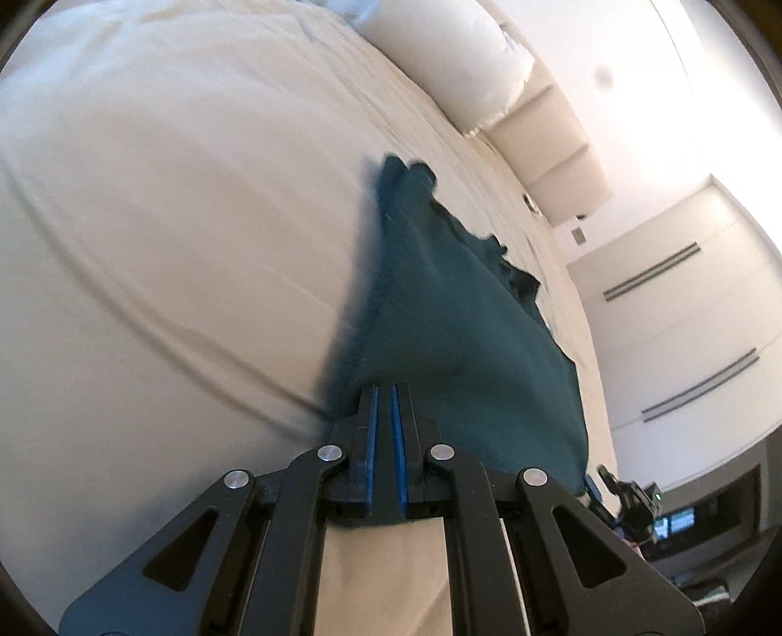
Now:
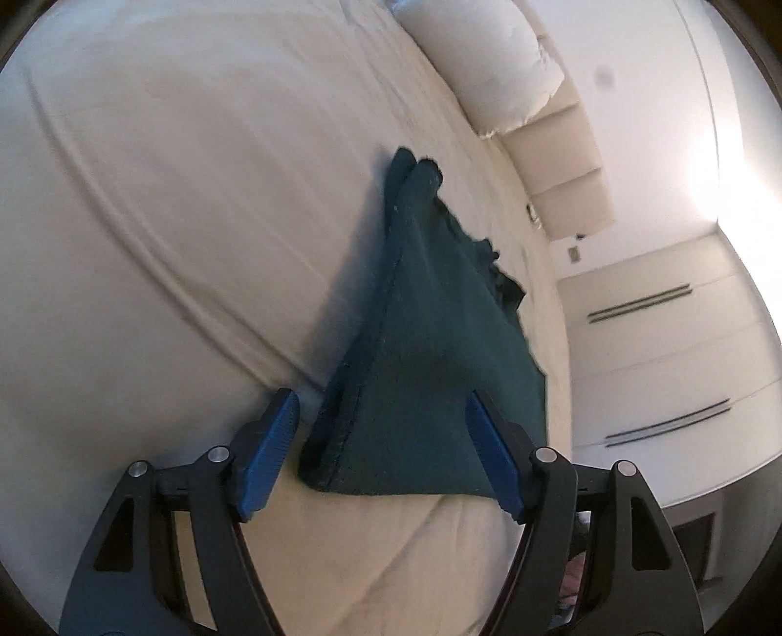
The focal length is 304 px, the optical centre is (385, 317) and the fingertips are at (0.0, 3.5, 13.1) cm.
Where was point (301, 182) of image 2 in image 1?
[287, 206]
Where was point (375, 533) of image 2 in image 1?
[420, 568]
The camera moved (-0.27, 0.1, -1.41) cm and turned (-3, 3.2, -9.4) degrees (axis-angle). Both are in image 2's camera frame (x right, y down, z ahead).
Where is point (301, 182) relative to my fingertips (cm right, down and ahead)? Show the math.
In image 1: (287, 206)
Lens distortion: too large to triangulate
Depth by eye ≈ 16.7 cm
Right of the camera ≈ -5.1 cm
Down from the camera ≈ -8.2 cm
Offset = (right, down, depth) - fingertips = (-5.1, -8.2, 16.7) - (0.0, 3.5, 13.1) = (-5.1, -11.7, 3.6) cm
Between the fingers? no
